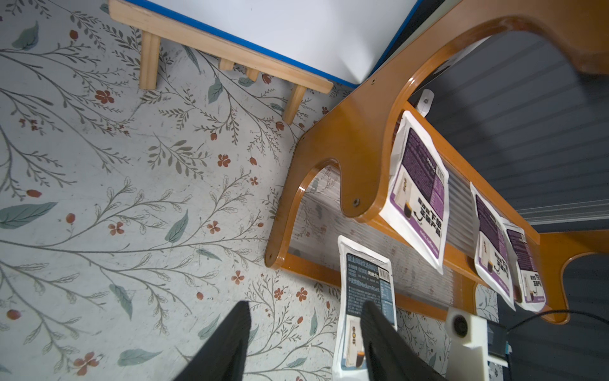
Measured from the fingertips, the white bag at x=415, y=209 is 5 in away.
